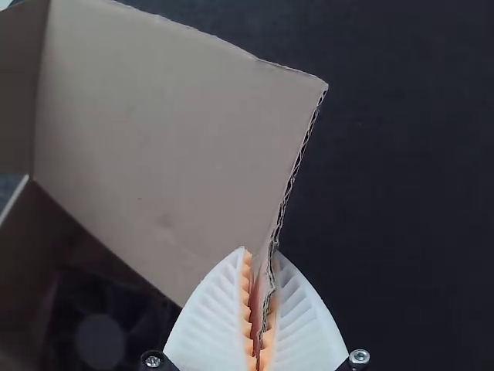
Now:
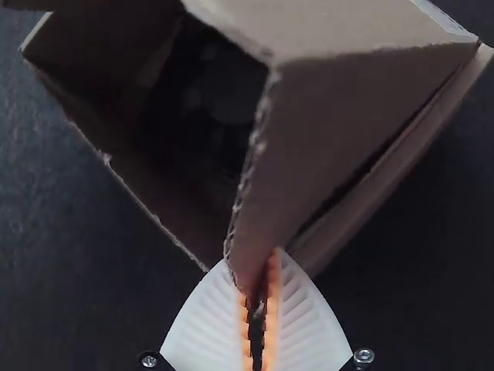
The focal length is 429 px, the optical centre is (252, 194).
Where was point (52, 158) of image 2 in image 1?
out of view
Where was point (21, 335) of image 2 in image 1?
out of view
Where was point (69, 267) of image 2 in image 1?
out of view
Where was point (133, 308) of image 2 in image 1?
out of view
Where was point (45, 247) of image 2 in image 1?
out of view
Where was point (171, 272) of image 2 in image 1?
out of view
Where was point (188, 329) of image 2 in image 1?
moved
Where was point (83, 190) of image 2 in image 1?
out of view
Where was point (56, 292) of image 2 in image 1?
out of view
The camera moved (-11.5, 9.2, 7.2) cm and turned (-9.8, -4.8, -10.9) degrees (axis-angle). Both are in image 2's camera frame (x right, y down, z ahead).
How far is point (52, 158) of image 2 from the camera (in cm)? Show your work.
Match in image 1: out of view, so can't triangulate
Depth by eye ≈ 26.8 cm
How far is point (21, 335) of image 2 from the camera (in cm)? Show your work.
Match in image 1: out of view, so can't triangulate
Depth by eye ≈ 24.1 cm
